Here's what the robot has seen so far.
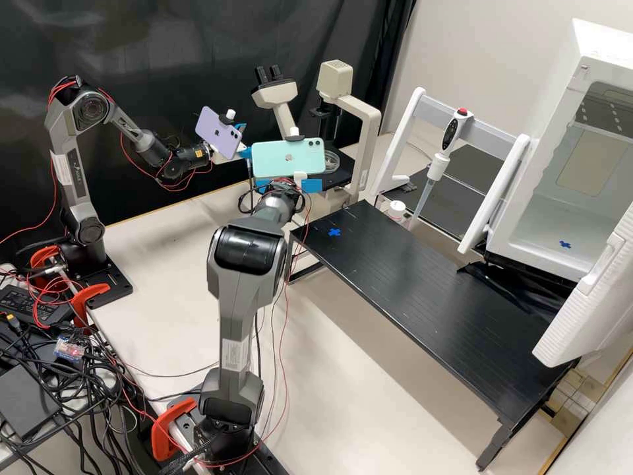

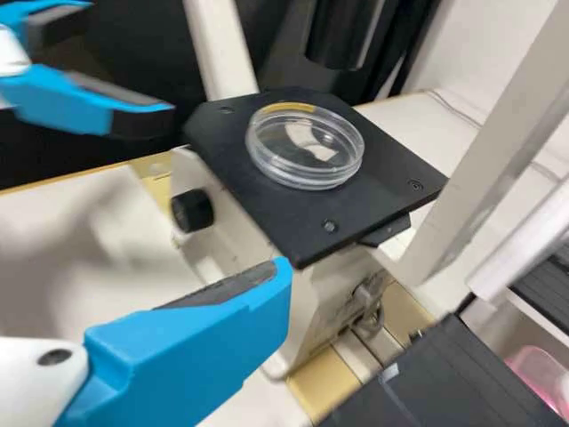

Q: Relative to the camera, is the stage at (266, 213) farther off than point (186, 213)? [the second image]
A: No.
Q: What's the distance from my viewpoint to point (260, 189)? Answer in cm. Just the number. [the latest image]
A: 26.6
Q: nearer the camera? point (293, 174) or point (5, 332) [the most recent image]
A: point (293, 174)
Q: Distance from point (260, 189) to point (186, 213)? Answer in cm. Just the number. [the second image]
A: 7.9
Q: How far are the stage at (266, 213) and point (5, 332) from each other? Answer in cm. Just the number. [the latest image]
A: 24.5
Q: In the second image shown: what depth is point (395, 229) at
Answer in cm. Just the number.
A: 27.3
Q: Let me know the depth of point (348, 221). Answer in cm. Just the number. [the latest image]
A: 25.7
